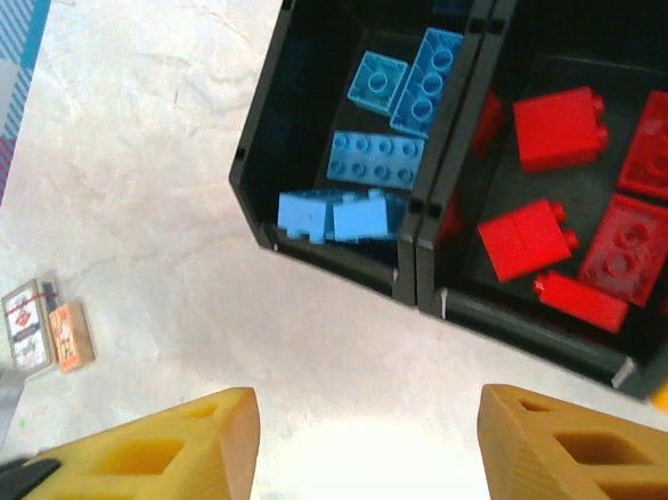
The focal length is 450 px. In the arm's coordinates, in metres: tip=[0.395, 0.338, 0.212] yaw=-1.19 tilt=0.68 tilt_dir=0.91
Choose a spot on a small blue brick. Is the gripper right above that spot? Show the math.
Small blue brick: pixel (379, 82)
Going straight down, the gripper lands at: (481, 338)
Error right in the image ≈ -0.061 m
Error up in the image ≈ 0.163 m
Image right, in the arm's axes = (cos(yaw), sin(yaw)) = (cos(-1.19), sin(-1.19)) = (0.372, -0.928)
Image up, in the arm's axes = (-sin(yaw), cos(yaw)) = (0.928, 0.372)
Move = error right · image right + error up · image up = -0.061 · (0.372, -0.928) + 0.163 · (0.928, 0.372) = (0.129, 0.117) m
Goal = tip + move = (0.395, 0.338) + (0.129, 0.117) = (0.524, 0.455) m
Length of the move = √(0.129² + 0.117²) = 0.174 m
Lined up (within 0.02 m)? 0.174 ≥ 0.02, so no
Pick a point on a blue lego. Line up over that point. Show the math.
Blue lego: pixel (371, 215)
Going straight down, the gripper lands at: (481, 338)
Error right in the image ≈ -0.050 m
Error up in the image ≈ 0.066 m
Image right, in the arm's axes = (cos(yaw), sin(yaw)) = (cos(-1.19), sin(-1.19)) = (0.372, -0.928)
Image up, in the arm's axes = (-sin(yaw), cos(yaw)) = (0.928, 0.372)
Move = error right · image right + error up · image up = -0.050 · (0.372, -0.928) + 0.066 · (0.928, 0.372) = (0.043, 0.071) m
Goal = tip + move = (0.395, 0.338) + (0.043, 0.071) = (0.438, 0.409) m
Length of the move = √(0.043² + 0.071²) = 0.083 m
Already lined up (within 0.02 m)? 0.083 ≥ 0.02, so no
